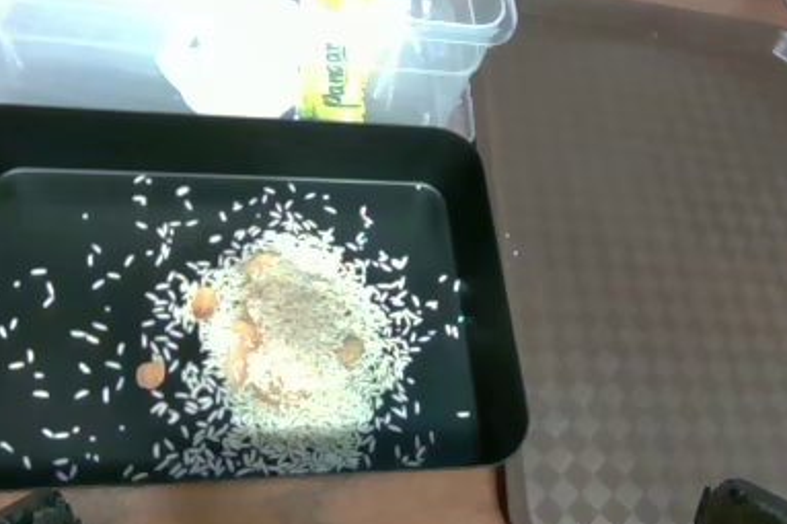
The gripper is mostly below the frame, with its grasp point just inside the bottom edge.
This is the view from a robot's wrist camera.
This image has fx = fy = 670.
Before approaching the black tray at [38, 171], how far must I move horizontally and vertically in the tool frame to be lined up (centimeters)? left: 18.5 cm, down: 3.0 cm
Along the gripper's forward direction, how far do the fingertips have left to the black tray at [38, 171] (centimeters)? approx. 27.5 cm
